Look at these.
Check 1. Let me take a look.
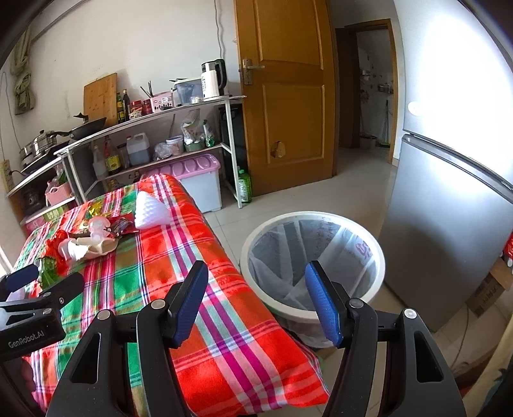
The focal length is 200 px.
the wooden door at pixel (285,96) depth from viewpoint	114 cm
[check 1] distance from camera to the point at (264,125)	121 cm
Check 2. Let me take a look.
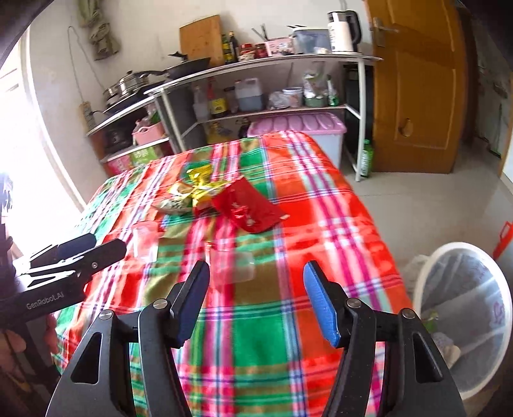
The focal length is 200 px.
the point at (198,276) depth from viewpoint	10 cm
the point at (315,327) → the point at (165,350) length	12 cm
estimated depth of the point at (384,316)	7 cm
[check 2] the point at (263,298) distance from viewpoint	16 cm
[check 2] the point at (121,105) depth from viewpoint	83 cm
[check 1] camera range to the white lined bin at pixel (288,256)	43 cm
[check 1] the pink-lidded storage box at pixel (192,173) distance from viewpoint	110 cm
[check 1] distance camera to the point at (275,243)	40 cm
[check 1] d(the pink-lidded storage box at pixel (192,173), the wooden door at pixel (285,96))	80 cm
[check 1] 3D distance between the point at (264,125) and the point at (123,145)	99 cm
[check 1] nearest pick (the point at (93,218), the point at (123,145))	the point at (93,218)
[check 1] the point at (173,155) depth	124 cm
